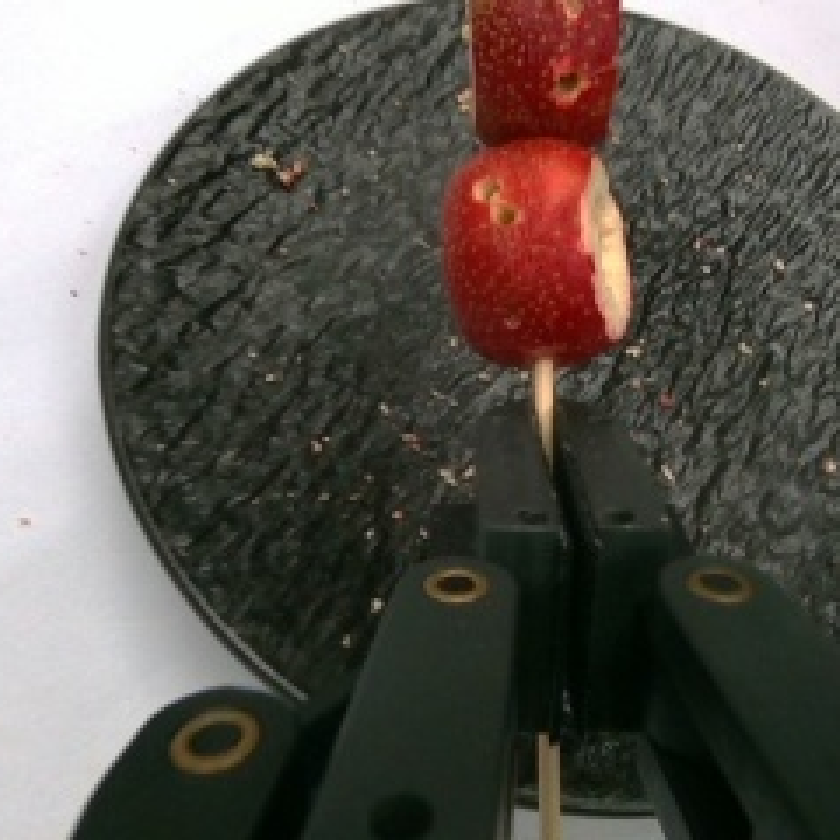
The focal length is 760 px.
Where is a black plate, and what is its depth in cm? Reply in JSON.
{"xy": [806, 390], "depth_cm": 18.5}
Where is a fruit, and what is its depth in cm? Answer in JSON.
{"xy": [533, 225], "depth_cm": 9.0}
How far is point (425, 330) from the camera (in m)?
0.179
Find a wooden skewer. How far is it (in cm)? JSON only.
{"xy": [544, 376], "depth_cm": 10.0}
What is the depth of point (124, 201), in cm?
19.4
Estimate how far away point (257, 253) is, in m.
0.175
